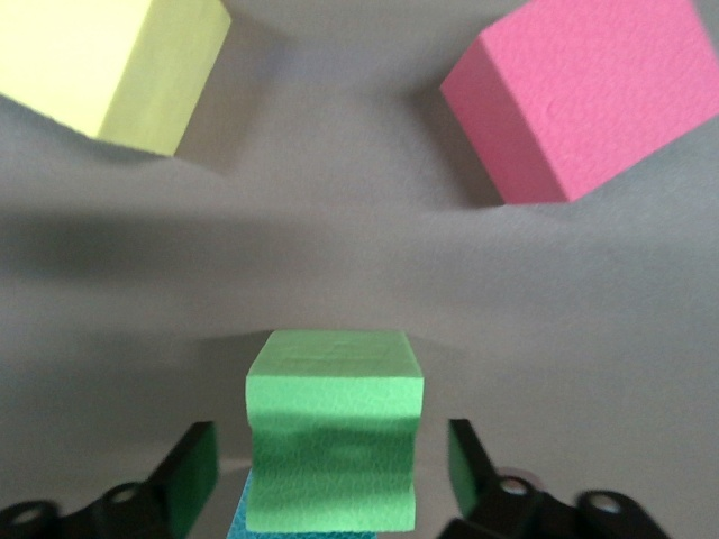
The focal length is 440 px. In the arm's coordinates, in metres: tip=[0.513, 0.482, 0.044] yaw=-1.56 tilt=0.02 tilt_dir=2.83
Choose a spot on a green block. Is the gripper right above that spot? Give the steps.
Green block: at (333, 439)
Spot straight below the gripper: (333, 429)
Gap right in the picture ≈ 0.001 m
Gap up in the picture ≈ 0.006 m (measured in the arm's xy plane; from this camera angle, the point appears below the landing spot)
Picture right, in the arm's axes = (cos(yaw), sin(yaw)) = (cos(-1.56), sin(-1.56)) = (0.011, -1.000)
Picture up, in the arm's axes = (-sin(yaw), cos(yaw)) = (1.000, 0.011)
Move = gap right × picture right + gap up × picture up = 0.001 × (0.011, -1.000) + 0.006 × (1.000, 0.011) = (0.006, -0.001) m
New position = tip + move = (0.513, 0.482) + (0.006, -0.001) = (0.519, 0.481) m
Distance to move = √(0.006² + (-0.001)²) = 0.006 m
Lined up (within 0.02 m)? 0.006 < 0.02, so yes
